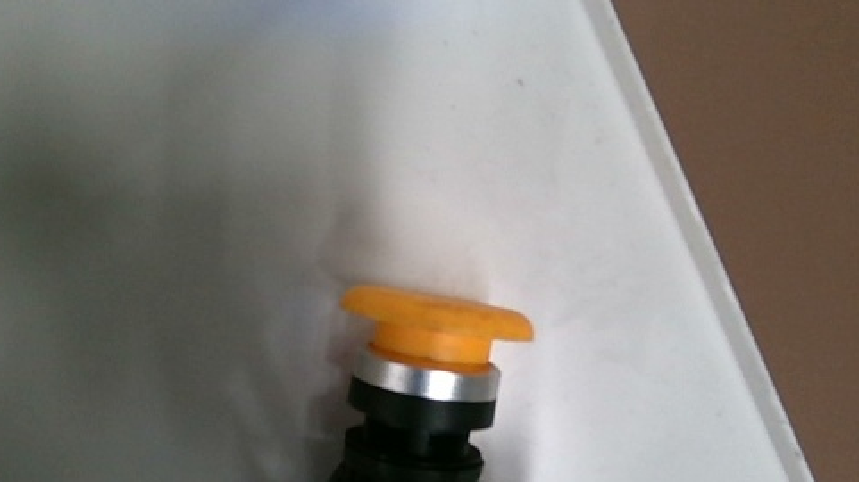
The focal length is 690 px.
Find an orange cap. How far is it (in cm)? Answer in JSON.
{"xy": [429, 331], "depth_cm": 13.6}
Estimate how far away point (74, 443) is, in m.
0.17
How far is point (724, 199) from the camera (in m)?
0.18
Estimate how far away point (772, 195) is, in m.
0.18
